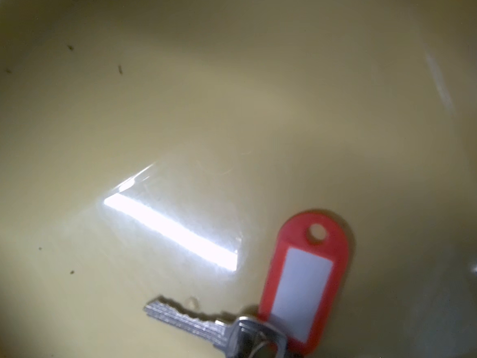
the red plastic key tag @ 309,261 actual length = 4.0cm
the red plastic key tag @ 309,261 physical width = 2.3cm
